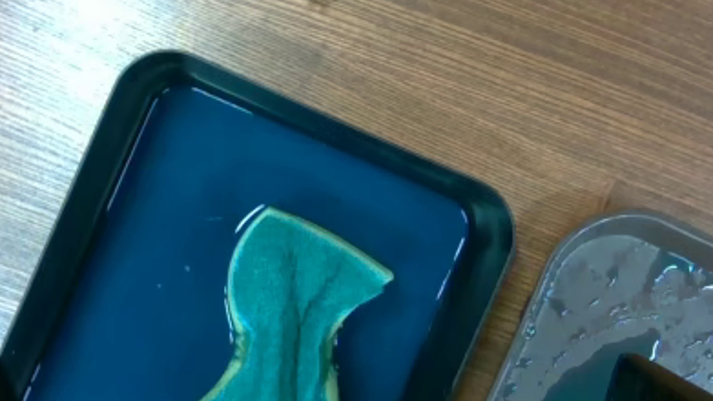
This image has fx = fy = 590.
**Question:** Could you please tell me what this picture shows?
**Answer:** A teal sponge-like piece with pale edges lies in a dark-rimmed blue tray on a wood-grain surface, with a wet grey tray beside it.

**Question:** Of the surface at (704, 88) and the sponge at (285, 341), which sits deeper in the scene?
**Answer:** the surface at (704, 88)

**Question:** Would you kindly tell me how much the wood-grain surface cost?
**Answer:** I can't tell its price from the photo.

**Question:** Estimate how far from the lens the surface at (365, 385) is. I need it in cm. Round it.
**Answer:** approx. 30 centimetres

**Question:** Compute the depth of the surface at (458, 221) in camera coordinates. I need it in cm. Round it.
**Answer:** approx. 30 centimetres

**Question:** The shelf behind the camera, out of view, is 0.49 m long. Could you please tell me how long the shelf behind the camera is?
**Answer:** 0.49 m

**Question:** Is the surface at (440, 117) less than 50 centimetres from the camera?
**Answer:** yes

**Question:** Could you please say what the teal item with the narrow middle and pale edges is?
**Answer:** It looks like a sponge.

